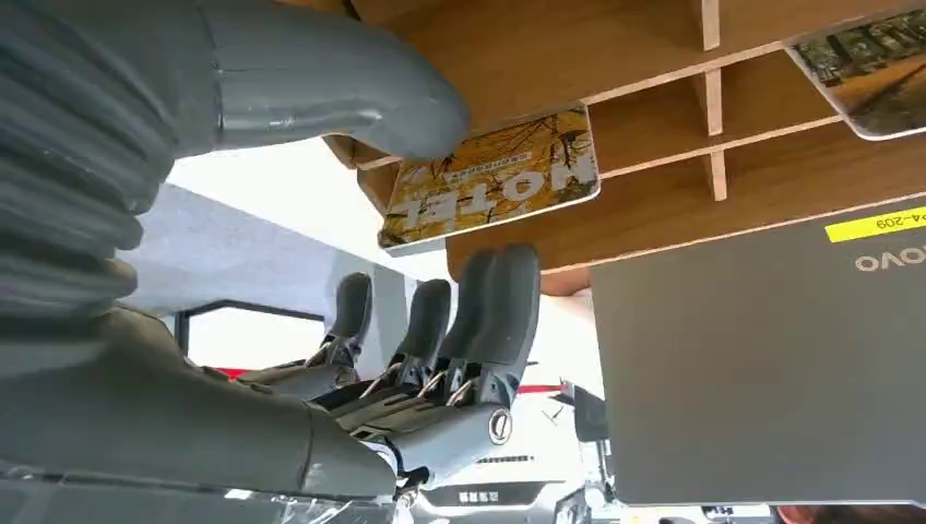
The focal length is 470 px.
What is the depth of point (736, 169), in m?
0.15
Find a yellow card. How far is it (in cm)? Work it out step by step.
Pixel: (491, 176)
Edges: (384, 207), (593, 150)
Apparent span = √((593 − 384)² + (207 − 150)²) = 217 px
Physical span ≈ 5.6 cm
Distance from the camera = focal length × physical span ÷ apparent span = 470 × 5.6 ÷ 217 = 12.1 cm
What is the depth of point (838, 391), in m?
0.24
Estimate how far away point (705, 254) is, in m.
0.31
